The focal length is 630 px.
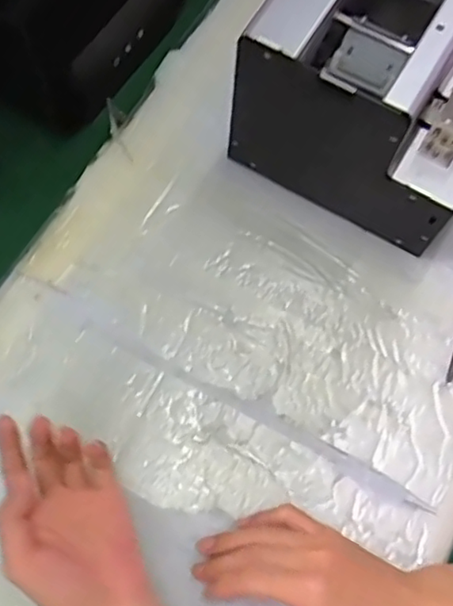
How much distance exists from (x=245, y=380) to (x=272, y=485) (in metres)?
0.080

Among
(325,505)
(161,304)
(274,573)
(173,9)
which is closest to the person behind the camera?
(274,573)

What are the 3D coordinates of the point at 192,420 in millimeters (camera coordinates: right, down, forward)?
(-26, 88, 465)

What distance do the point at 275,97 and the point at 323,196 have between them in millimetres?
98

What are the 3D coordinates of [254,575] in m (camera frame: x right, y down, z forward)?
(0.017, 0.171, 0.388)

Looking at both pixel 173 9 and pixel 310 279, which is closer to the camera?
pixel 310 279

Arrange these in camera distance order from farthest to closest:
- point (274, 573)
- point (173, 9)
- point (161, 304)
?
point (173, 9) → point (161, 304) → point (274, 573)

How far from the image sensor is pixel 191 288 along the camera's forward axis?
501 millimetres

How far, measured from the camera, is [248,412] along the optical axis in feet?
1.542

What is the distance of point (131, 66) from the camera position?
1.920ft

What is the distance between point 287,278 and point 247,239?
47 mm

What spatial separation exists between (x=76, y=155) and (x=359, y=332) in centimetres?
28.7

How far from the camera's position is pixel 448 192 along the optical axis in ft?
1.517

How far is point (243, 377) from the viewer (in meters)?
0.478

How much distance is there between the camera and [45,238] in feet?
1.707

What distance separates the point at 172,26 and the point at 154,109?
0.102 m

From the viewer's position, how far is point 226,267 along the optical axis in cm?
51.2

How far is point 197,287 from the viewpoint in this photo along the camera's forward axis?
50.2 cm

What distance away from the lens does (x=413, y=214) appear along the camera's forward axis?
0.480m

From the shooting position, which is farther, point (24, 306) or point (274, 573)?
point (24, 306)

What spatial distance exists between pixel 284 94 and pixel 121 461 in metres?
0.282

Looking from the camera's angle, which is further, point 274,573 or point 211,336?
point 211,336

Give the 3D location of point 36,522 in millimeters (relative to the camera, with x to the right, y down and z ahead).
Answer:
(-121, 140, 389)
